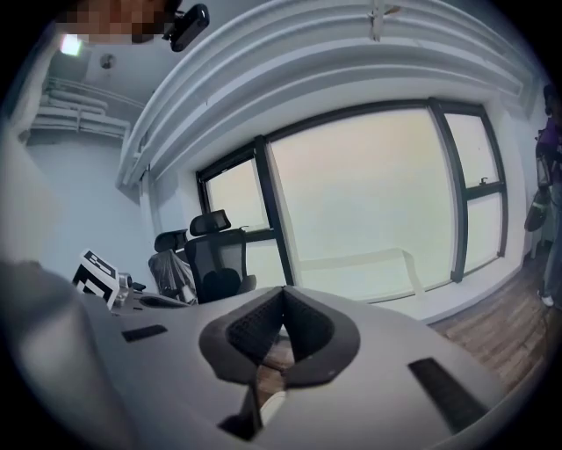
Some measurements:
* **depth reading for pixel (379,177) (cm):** 90
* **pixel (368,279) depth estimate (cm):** 101
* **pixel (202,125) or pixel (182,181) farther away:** pixel (182,181)
